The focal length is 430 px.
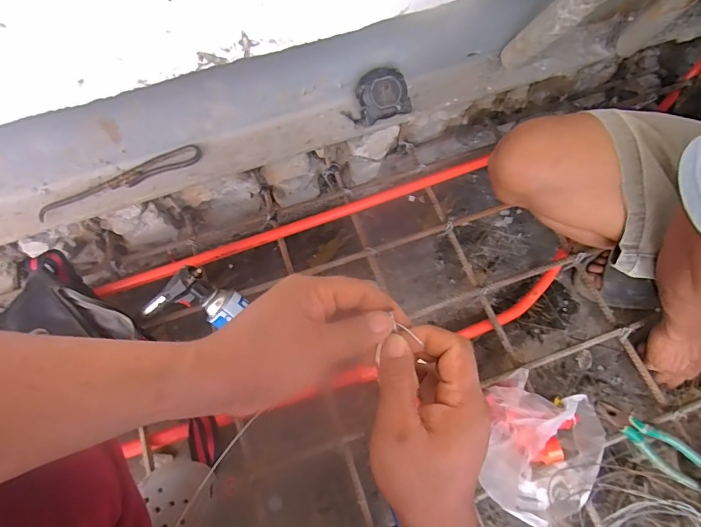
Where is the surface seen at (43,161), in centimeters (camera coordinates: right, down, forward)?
(-48.1, -16.0, 67.3)

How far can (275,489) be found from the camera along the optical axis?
0.726m

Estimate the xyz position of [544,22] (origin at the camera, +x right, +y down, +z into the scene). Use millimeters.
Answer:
(298, -370, 661)

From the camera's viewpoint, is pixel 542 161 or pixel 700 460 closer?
pixel 542 161

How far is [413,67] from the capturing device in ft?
2.466

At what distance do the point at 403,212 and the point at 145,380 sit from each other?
28.24 inches

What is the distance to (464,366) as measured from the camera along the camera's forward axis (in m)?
0.287

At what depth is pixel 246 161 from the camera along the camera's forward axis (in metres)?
0.733

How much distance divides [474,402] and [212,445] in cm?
56.7

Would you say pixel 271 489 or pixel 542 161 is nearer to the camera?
pixel 542 161

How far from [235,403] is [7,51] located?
40.2 cm

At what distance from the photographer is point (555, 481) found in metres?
0.652

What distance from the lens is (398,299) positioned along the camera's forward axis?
2.736ft

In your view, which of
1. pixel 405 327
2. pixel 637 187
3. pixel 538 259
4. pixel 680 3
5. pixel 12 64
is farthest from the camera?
pixel 538 259

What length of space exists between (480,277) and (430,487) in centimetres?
63.7

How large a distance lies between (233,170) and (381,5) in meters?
0.359

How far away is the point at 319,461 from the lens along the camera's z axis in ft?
2.433

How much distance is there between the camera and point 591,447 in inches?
25.82

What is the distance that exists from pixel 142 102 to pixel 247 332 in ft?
1.696

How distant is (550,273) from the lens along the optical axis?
2.651 ft

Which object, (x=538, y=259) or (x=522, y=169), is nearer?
(x=522, y=169)

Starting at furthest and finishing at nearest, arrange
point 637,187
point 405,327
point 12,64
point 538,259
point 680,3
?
1. point 538,259
2. point 680,3
3. point 637,187
4. point 12,64
5. point 405,327

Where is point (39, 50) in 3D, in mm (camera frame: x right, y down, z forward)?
(-299, -205, 413)
